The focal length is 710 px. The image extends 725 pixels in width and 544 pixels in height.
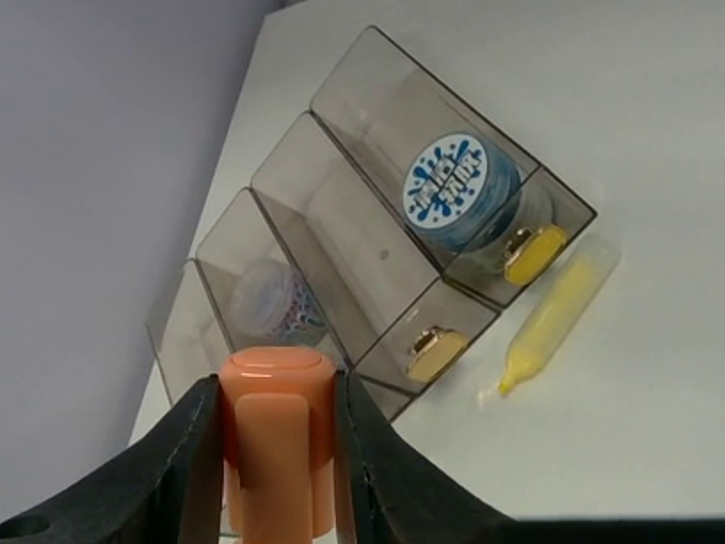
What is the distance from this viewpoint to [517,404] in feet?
1.331

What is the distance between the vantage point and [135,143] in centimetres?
69.7

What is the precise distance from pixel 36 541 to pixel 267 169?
0.517 meters

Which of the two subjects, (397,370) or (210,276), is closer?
(397,370)

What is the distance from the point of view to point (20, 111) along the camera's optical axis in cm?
61.7

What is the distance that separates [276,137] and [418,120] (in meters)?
0.183

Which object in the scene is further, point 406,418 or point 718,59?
point 406,418

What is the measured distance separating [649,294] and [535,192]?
79 mm

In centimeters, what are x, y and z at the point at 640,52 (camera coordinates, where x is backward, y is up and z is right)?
(-43.7, 13.0, 16.5)

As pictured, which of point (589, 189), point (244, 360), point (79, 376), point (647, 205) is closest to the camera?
point (244, 360)

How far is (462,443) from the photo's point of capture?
16.55 inches

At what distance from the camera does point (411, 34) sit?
0.593m

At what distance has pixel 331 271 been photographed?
0.534 metres

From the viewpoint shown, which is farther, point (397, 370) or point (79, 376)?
point (79, 376)

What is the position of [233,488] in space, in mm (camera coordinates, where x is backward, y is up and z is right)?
(-139, -44, -26)

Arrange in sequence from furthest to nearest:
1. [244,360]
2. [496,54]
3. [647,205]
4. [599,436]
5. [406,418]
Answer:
[496,54], [406,418], [647,205], [599,436], [244,360]

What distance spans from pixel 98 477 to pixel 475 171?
0.327 m

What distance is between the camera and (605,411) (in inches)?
14.62

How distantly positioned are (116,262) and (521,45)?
0.427 meters

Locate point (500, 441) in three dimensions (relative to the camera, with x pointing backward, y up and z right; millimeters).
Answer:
(-405, -97, 78)

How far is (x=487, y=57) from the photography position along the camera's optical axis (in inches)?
20.57

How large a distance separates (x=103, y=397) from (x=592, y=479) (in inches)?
19.56

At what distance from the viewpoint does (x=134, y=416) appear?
0.709 metres
